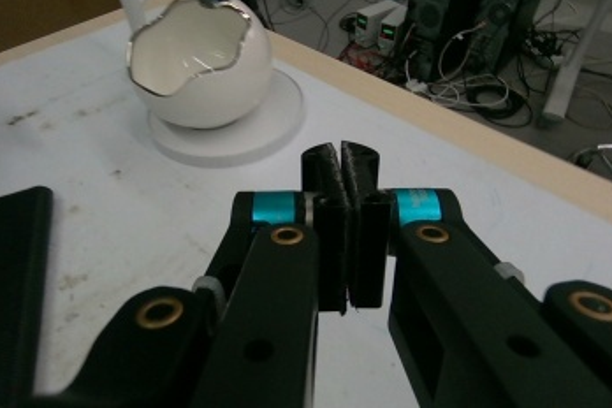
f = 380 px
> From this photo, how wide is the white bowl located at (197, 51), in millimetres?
122 millimetres
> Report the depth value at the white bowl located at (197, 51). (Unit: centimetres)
39.7 centimetres
